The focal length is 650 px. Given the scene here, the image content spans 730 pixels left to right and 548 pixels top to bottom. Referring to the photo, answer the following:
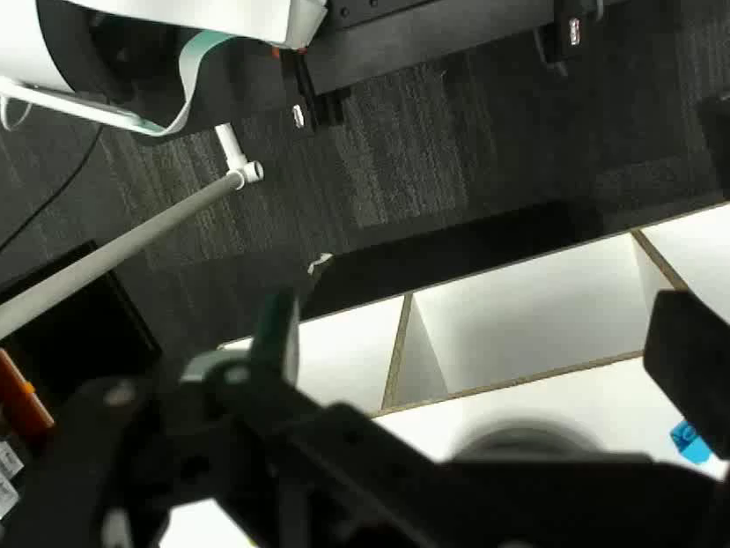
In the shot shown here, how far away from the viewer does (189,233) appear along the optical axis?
150.8 centimetres

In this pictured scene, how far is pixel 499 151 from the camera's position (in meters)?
1.320

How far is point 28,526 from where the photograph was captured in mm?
79

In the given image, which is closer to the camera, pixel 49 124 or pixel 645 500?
pixel 645 500

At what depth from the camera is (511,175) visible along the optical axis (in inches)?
52.56

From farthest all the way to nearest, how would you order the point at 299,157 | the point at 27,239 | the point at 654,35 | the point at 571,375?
the point at 27,239 → the point at 299,157 → the point at 654,35 → the point at 571,375

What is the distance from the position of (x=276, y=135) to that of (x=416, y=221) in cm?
35.6

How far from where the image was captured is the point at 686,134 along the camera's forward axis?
124.8cm

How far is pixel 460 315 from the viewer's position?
0.910 meters

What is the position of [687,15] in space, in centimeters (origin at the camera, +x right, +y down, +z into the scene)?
(57.7, -46.4, 117.2)

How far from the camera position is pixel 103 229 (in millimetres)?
1539

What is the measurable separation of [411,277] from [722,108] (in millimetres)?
603

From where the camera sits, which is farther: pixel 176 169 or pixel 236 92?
pixel 176 169

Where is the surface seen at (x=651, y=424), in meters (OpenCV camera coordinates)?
(0.255, 0.134, 0.581)

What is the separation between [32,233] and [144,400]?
1675 millimetres

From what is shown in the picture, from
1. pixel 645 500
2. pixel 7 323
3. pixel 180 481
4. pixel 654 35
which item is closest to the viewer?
pixel 645 500

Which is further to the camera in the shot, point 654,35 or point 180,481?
point 654,35

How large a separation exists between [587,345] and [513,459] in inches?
33.46

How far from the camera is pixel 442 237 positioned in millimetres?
1347

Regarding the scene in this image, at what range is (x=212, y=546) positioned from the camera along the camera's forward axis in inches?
28.16

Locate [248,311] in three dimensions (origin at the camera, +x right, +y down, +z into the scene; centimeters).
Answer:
(-28.4, 9.1, 156.6)

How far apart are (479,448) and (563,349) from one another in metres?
0.364

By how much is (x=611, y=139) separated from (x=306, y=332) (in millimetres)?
740
